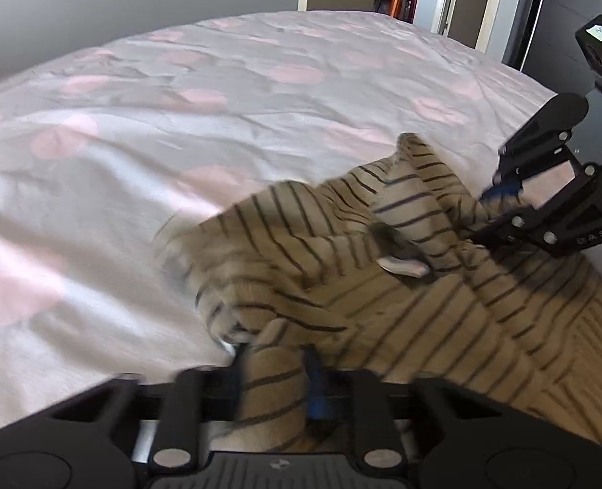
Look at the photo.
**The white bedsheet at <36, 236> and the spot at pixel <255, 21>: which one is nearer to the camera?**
the white bedsheet at <36, 236>

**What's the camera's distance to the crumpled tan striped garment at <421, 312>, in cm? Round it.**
approximately 16 centimeters

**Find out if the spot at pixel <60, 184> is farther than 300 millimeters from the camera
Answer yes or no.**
no

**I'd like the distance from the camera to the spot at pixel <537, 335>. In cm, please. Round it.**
approximately 16 centimeters

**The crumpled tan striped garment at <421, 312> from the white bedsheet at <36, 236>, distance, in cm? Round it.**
approximately 23 centimeters

